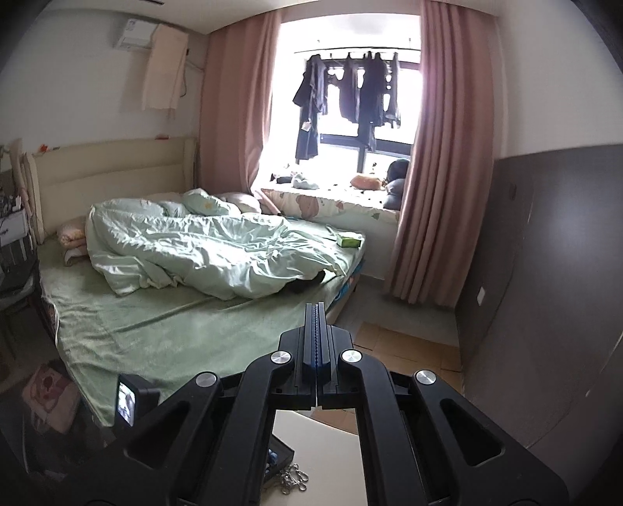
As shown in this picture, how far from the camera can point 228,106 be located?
1.821m

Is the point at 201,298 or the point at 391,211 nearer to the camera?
the point at 201,298

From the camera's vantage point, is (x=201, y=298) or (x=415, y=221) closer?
(x=201, y=298)

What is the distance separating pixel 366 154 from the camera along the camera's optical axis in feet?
8.253

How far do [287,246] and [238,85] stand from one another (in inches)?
66.72

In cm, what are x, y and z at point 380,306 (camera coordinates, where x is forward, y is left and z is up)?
(166.3, -49.1, -41.2)

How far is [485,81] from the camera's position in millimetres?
969

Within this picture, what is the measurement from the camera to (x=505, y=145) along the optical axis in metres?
1.082

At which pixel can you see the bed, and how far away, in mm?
(156,331), 591 mm

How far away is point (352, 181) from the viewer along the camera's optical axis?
235.6 centimetres

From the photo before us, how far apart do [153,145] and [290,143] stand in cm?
154.0

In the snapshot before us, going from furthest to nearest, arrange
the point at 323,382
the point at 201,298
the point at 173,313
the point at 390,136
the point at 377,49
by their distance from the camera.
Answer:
the point at 390,136
the point at 377,49
the point at 201,298
the point at 173,313
the point at 323,382

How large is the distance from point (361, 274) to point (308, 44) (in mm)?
2469

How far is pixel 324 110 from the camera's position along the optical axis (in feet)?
7.059

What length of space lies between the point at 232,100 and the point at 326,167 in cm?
134.6

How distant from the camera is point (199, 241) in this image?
1046 mm

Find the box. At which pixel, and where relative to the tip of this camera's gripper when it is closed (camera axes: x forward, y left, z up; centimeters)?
(282, 448), offset (19.4, 5.5, -32.7)

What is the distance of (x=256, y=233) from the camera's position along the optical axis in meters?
1.334

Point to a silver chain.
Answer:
(292, 477)

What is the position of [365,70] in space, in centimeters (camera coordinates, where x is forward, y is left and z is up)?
(171.6, -49.0, 164.6)
